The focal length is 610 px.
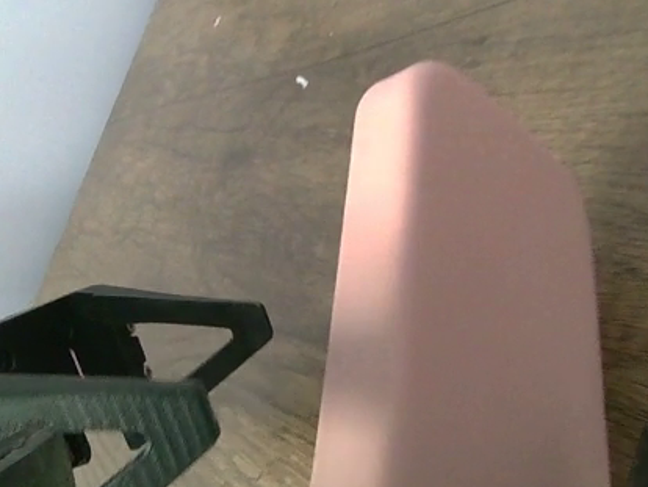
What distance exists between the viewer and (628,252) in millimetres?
151

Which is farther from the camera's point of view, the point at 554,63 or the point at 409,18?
the point at 409,18

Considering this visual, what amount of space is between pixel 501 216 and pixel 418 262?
0.03 m

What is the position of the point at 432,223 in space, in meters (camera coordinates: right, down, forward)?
(0.017, -0.003, 0.097)

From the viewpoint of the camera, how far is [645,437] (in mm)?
88

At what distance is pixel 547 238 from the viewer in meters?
0.12

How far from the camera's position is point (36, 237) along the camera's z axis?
0.67 metres

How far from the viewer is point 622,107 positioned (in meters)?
0.17

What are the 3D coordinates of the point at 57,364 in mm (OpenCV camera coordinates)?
(-95, 43, 219)

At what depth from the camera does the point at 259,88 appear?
36.7 cm

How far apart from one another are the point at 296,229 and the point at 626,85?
0.15 metres

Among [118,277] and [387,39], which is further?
[118,277]

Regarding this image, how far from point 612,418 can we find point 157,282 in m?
0.30

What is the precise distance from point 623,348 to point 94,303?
18.1 centimetres

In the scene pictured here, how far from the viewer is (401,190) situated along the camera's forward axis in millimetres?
97

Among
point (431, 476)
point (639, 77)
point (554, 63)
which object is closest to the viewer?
point (431, 476)

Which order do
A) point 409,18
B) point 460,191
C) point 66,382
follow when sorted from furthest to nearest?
point 409,18, point 66,382, point 460,191

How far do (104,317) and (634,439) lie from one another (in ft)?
0.60

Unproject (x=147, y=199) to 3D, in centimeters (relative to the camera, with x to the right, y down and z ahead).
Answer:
(-13.0, -3.2, 45.6)

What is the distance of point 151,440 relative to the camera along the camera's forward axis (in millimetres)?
140

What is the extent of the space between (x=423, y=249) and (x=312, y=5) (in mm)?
291

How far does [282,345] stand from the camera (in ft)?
0.84

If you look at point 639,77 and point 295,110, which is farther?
point 295,110
